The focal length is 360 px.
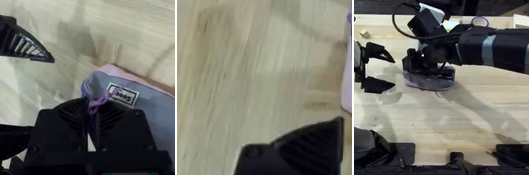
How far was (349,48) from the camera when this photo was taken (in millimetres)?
284

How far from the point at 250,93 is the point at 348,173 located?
4.17 inches

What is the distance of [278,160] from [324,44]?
0.603 ft

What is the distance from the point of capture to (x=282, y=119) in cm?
30.3

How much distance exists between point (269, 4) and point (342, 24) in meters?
0.069

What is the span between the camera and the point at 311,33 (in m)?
0.321

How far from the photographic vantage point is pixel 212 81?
328 millimetres

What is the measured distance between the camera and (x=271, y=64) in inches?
12.61

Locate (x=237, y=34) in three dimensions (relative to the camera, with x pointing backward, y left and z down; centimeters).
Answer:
(-33.6, 2.2, -4.6)

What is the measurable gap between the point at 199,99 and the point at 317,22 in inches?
4.74

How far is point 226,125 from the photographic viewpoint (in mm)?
313

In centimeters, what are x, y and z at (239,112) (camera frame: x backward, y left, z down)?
(-31.3, 2.0, 2.1)

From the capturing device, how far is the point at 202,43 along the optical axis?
34.1 cm

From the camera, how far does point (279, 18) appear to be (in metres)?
0.332

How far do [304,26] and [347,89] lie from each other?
0.256 feet

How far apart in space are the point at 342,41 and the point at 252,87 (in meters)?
0.086

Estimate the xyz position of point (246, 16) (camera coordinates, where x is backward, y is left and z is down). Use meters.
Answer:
(-0.340, 0.014, -0.063)

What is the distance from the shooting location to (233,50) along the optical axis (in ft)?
1.090
